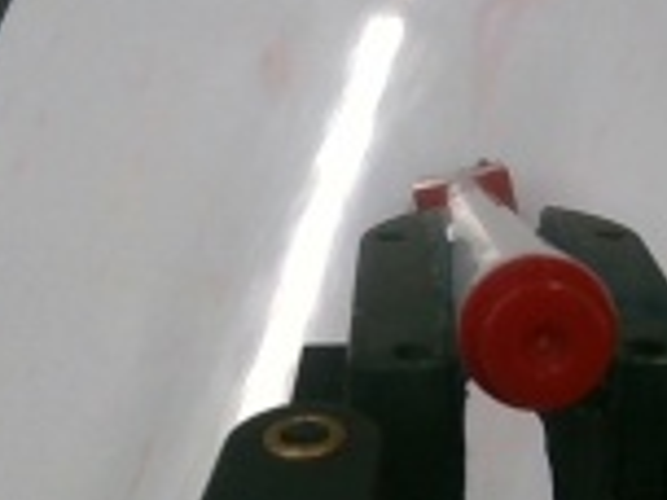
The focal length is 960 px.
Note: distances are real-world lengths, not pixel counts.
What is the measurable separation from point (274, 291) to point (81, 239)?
1.69 inches

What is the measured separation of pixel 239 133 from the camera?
19.9 cm

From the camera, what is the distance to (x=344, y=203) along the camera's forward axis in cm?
18.6

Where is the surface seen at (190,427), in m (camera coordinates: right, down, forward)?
(-0.025, 0.032, 0.173)

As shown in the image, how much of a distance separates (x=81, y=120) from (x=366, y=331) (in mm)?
139

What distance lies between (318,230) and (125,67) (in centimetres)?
6.1

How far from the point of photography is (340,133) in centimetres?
19.3

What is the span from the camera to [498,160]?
182 mm

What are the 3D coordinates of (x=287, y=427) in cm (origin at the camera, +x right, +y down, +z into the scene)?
(-0.4, 1.5, 7.9)

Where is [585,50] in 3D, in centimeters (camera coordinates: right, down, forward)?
(5.0, -3.9, 18.9)

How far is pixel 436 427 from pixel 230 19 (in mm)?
150

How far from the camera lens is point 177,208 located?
0.19 m

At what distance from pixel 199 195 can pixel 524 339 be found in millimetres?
123

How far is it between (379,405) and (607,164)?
11.0 cm

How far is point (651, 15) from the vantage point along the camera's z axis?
0.620 feet

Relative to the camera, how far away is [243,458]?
0.246 ft

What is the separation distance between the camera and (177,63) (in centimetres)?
21.1

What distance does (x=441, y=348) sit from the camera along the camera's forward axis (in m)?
0.08
